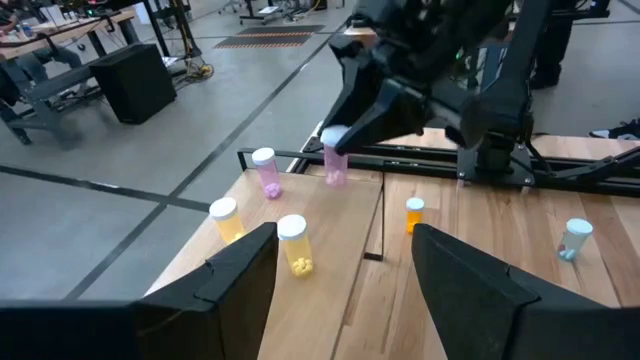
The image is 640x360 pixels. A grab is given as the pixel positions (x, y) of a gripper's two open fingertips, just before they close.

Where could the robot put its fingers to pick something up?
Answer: [[399, 216], [429, 218]]

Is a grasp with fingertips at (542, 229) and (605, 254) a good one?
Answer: Yes

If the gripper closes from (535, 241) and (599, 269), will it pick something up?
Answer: No

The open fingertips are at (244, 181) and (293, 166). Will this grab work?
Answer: Yes

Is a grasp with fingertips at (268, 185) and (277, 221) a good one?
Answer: No

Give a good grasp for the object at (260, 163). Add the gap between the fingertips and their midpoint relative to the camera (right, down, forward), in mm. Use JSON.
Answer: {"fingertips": [[250, 179], [287, 168]], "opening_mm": 46, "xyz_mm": [-64, -10, 394]}

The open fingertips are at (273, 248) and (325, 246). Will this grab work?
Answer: Yes

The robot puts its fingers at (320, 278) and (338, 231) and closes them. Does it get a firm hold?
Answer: No

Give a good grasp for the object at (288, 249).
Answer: [[273, 254], [322, 241]]

